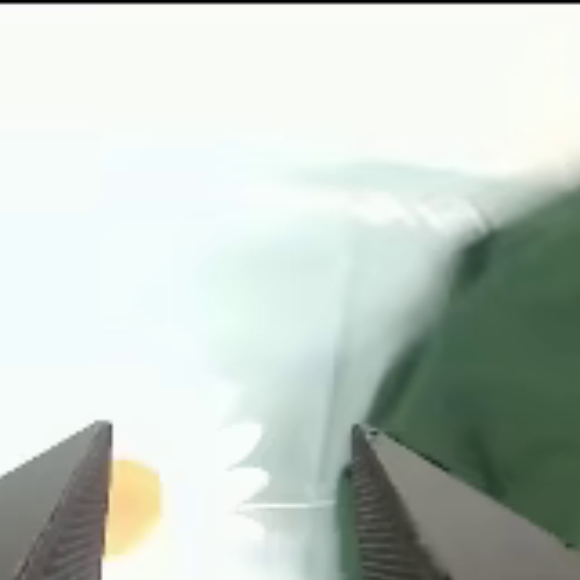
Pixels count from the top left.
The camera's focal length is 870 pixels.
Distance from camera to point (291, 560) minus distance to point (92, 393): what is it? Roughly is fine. 5 cm
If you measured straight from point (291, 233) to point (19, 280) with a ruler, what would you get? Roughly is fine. 10 cm
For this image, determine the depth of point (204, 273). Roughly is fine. 30 cm
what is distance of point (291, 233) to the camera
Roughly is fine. 31 cm
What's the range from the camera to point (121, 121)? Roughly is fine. 28 cm
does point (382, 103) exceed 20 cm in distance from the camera yes
